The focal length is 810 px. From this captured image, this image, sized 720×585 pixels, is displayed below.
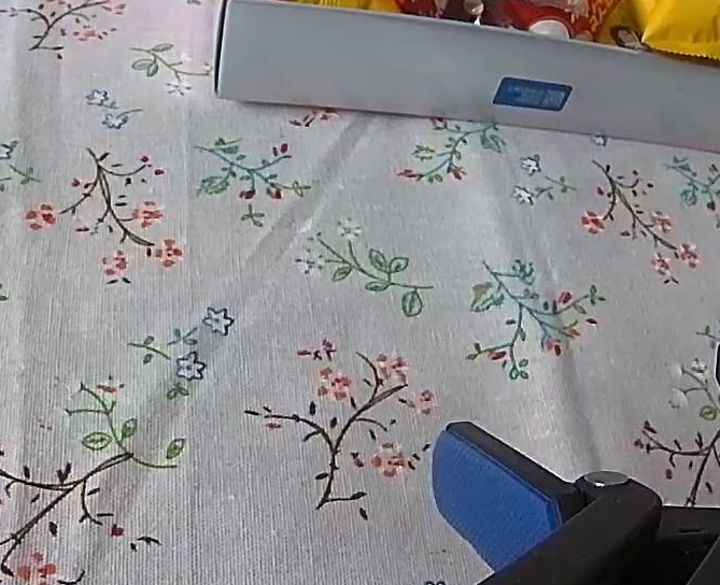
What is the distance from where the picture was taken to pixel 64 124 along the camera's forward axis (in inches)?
11.00

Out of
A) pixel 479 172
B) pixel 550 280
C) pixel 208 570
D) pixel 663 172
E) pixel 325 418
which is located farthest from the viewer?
pixel 663 172

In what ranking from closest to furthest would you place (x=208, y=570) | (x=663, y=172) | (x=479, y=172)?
(x=208, y=570) → (x=479, y=172) → (x=663, y=172)

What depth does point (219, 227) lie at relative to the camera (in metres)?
0.27

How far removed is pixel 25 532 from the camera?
193 mm

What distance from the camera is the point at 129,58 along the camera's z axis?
308mm

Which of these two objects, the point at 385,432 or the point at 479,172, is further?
the point at 479,172

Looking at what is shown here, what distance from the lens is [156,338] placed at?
0.774 ft

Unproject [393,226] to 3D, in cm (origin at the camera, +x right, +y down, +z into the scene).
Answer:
(1.2, -2.3, 28.4)

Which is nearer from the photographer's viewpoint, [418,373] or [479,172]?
[418,373]

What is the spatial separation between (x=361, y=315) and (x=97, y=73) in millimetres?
146

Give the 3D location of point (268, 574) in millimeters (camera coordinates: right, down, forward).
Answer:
(-22, 75, 203)

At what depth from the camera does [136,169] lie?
0.28 meters

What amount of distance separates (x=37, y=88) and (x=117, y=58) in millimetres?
37

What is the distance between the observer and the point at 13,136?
10.62 inches

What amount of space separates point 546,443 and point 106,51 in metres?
0.23

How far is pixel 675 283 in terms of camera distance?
29.5cm

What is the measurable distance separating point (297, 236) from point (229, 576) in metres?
0.12

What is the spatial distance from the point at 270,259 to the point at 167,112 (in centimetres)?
7.9

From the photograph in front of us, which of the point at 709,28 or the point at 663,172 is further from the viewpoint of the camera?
the point at 663,172

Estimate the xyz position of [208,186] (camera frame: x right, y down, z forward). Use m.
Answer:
(-0.053, -0.037, 0.277)

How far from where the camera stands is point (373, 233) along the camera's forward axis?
280 millimetres

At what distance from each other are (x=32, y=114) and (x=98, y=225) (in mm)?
61
